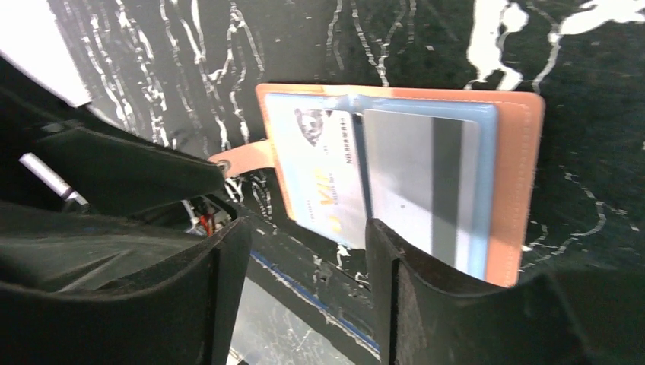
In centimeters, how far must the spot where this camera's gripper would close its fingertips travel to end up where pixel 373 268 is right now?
4.0

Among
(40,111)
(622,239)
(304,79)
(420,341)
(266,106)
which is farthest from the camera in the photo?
(266,106)

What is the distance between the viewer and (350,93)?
0.546 ft

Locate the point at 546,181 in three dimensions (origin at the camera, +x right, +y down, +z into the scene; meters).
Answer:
(0.087, -0.002, 0.127)

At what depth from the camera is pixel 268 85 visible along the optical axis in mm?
208

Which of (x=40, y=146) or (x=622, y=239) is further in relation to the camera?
(x=40, y=146)

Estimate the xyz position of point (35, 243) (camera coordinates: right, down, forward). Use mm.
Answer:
(-106, 21, 120)

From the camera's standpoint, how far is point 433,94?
137 millimetres

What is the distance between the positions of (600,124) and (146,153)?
0.185 m

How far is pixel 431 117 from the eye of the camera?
137 millimetres

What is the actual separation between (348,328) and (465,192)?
7.99 inches

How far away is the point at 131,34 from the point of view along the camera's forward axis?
1.017 ft

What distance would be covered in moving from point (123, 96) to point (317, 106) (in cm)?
34.7

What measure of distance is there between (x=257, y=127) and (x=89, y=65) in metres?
0.353

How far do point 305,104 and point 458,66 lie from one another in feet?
0.267

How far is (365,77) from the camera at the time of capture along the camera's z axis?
15.9 cm

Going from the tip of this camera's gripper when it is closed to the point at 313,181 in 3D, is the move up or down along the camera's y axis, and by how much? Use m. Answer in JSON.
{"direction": "up", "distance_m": 0.020}

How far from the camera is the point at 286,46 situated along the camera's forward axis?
184 mm

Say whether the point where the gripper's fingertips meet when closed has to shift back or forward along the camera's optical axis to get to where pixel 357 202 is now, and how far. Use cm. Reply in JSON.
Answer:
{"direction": "forward", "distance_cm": 4.0}

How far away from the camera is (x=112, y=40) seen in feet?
1.137

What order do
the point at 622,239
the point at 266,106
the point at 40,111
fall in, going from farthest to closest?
the point at 266,106
the point at 40,111
the point at 622,239

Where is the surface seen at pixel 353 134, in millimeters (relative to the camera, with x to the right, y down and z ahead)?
(15, -25, 165)

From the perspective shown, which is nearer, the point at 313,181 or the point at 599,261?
the point at 599,261

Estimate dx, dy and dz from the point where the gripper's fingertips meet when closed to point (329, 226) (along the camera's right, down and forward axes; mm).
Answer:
(12, 9, 68)

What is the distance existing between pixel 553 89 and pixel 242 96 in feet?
0.616

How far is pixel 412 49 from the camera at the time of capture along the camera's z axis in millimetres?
137

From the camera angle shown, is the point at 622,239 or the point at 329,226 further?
the point at 329,226
